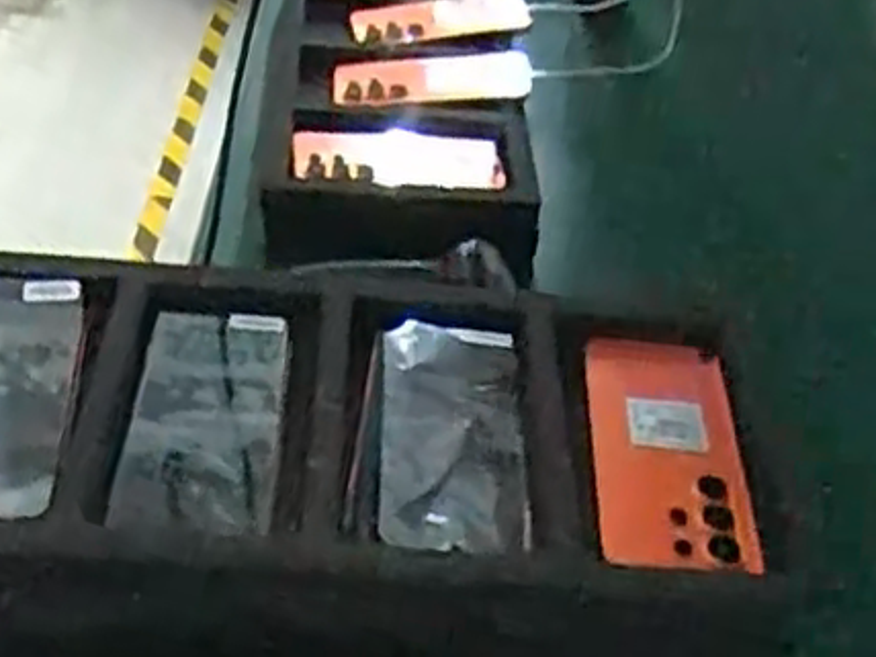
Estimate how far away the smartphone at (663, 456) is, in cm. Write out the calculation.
Opposite edges: (658, 341), (679, 570)
True size across the line of sight ≈ 12.2 cm
Apparent size = √((679 - 658)² + (570 - 341)²) = 230 px
Focal length ≈ 1270 px
Depth = focal length × true size / apparent size = 1270 × 12.2 / 230 = 67.4 cm
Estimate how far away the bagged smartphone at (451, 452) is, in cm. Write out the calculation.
Opposite edges: (453, 327), (451, 553)
True size across the line of sight ≈ 12.0 cm
Apparent size = √((453 - 451)² + (553 - 327)²) = 226 px
Depth = focal length × true size / apparent size = 1270 × 12.0 / 226 = 67.4 cm
